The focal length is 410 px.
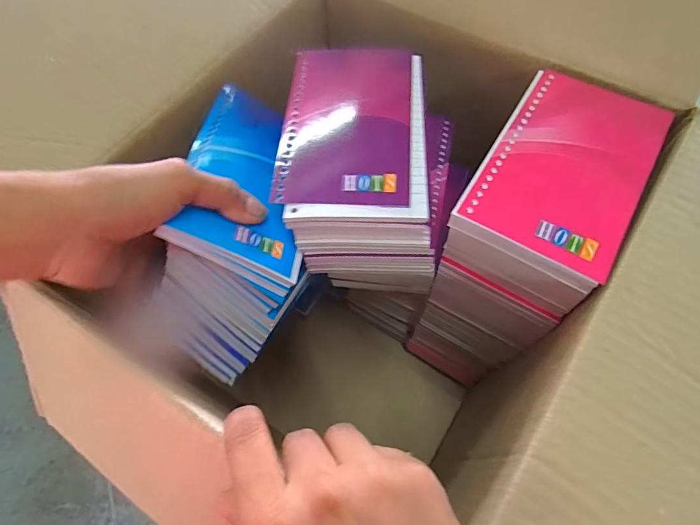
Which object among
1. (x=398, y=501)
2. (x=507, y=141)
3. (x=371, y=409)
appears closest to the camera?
(x=398, y=501)

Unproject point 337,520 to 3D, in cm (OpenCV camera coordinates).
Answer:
(-0.4, 8.5, 13.5)

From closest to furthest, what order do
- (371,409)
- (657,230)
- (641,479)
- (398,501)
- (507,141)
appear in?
(398,501)
(641,479)
(657,230)
(507,141)
(371,409)

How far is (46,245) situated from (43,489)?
40.2cm

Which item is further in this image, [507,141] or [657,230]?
[507,141]

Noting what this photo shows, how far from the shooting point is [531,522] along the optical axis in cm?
16.0

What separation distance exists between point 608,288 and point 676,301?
30 millimetres

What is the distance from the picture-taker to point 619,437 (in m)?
0.173

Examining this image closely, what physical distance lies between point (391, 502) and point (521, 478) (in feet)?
0.197

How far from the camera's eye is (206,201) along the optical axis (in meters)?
0.222

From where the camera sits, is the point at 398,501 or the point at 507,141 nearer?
the point at 398,501

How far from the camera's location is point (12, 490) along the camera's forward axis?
441mm

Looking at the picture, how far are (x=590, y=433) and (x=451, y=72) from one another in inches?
10.53

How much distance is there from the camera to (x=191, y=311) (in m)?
0.272

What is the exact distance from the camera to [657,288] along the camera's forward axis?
0.199m

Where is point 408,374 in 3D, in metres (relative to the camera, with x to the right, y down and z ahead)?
(0.064, 0.122, 0.448)

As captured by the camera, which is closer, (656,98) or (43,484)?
(656,98)

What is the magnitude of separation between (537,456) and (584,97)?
0.215 m

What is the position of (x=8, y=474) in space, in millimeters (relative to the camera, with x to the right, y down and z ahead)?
(-376, 233, 449)

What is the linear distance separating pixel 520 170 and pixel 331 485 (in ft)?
0.625

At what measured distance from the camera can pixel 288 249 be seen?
25.3 centimetres

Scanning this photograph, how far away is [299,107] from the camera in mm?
267

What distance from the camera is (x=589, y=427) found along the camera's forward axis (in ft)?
0.571
